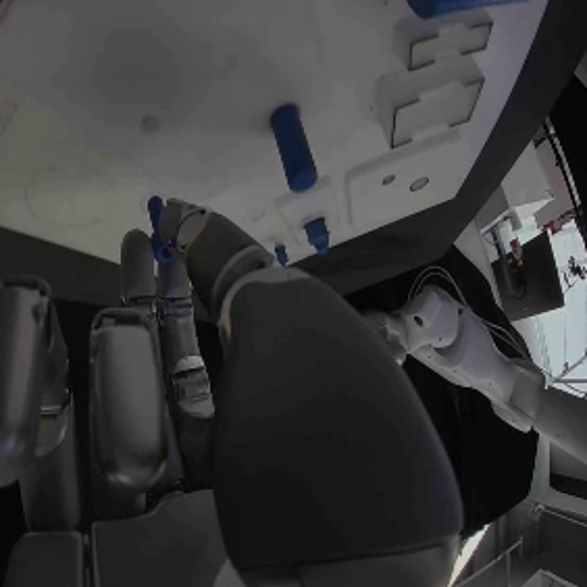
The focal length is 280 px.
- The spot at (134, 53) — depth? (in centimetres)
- 8.1 cm
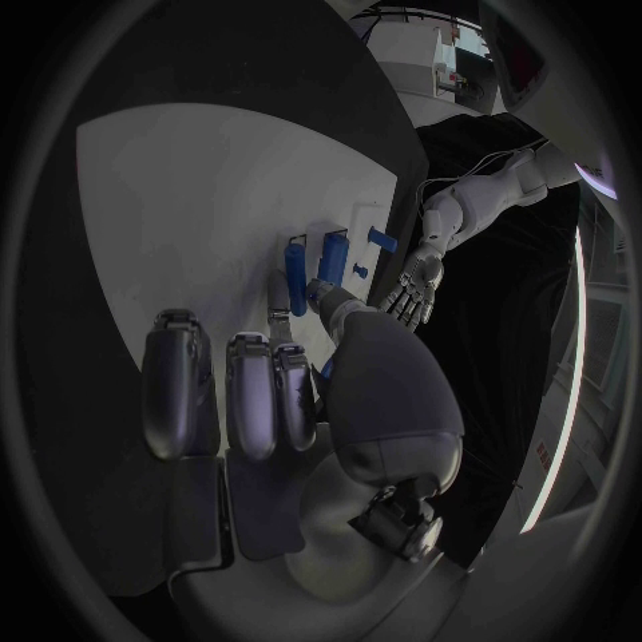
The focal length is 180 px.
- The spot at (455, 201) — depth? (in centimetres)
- 31.2 cm
